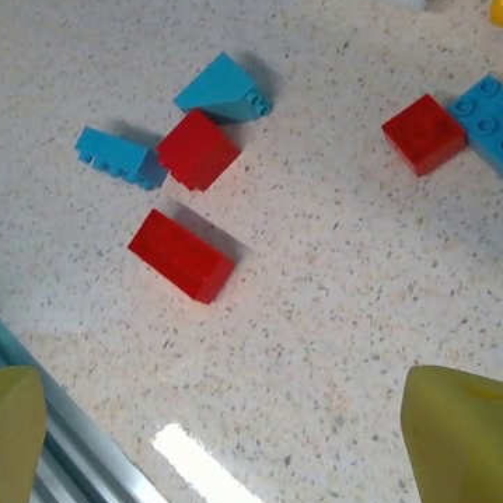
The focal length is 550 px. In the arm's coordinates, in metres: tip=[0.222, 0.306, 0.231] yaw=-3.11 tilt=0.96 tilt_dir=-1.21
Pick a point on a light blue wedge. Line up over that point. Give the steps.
Light blue wedge: at (222, 90)
Where the gripper would land: (405, 420)
Offset right in the picture ≈ -0.080 m
Offset up in the picture ≈ 0.199 m
Picture right, in the arm's axes = (cos(yaw), sin(yaw)) = (cos(-3.11), sin(-3.11)) = (-1.000, -0.032)
Picture up, in the arm's axes = (-sin(yaw), cos(yaw)) = (0.032, -1.000)
Move = offset right × picture right + offset up × picture up = -0.080 × (-1.000, -0.032) + 0.199 × (0.032, -1.000) = (0.086, -0.196) m
New position = tip + move = (0.222, 0.306) + (0.086, -0.196) = (0.308, 0.110) m
Length of the move = √(0.086² + (-0.196)²) = 0.214 m
Lined up before moving (within 0.02 m)? 0.214 ≥ 0.02, so no
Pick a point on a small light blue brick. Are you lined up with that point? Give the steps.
Small light blue brick: at (115, 156)
Where the gripper would land: (405, 420)
Offset right in the picture ≈ -0.162 m
Offset up in the picture ≈ 0.170 m
Picture right, in the arm's axes = (cos(yaw), sin(yaw)) = (cos(-3.11), sin(-3.11)) = (-1.000, -0.032)
Picture up, in the arm's axes = (-sin(yaw), cos(yaw)) = (0.032, -1.000)
Move = offset right × picture right + offset up × picture up = -0.162 × (-1.000, -0.032) + 0.170 × (0.032, -1.000) = (0.167, -0.165) m
New position = tip + move = (0.222, 0.306) + (0.167, -0.165) = (0.389, 0.141) m
Length of the move = √(0.167² + (-0.165)²) = 0.235 m
Lined up (within 0.02 m)? 0.235 ≥ 0.02, so no
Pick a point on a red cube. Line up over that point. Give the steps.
Red cube: at (196, 149)
Where the gripper would land: (405, 420)
Offset right in the picture ≈ -0.100 m
Offset up in the picture ≈ 0.161 m
Picture right, in the arm's axes = (cos(yaw), sin(yaw)) = (cos(-3.11), sin(-3.11)) = (-1.000, -0.032)
Picture up, in the arm's axes = (-sin(yaw), cos(yaw)) = (0.032, -1.000)
Move = offset right × picture right + offset up × picture up = -0.100 × (-1.000, -0.032) + 0.161 × (0.032, -1.000) = (0.105, -0.158) m
New position = tip + move = (0.222, 0.306) + (0.105, -0.158) = (0.327, 0.148) m
Length of the move = √(0.105² + (-0.158)²) = 0.190 m
Lined up before moving (within 0.02 m)? 0.190 ≥ 0.02, so no
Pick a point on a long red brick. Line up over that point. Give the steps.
Long red brick: at (180, 255)
Where the gripper would land: (405, 420)
Offset right in the picture ≈ -0.115 m
Offset up in the picture ≈ 0.096 m
Picture right, in the arm's axes = (cos(yaw), sin(yaw)) = (cos(-3.11), sin(-3.11)) = (-1.000, -0.032)
Picture up, in the arm's axes = (-sin(yaw), cos(yaw)) = (0.032, -1.000)
Move = offset right × picture right + offset up × picture up = -0.115 × (-1.000, -0.032) + 0.096 × (0.032, -1.000) = (0.118, -0.092) m
New position = tip + move = (0.222, 0.306) + (0.118, -0.092) = (0.340, 0.214) m
Length of the move = √(0.118² + (-0.092)²) = 0.150 m
Lined up before moving (within 0.02 m)? 0.150 ≥ 0.02, so no
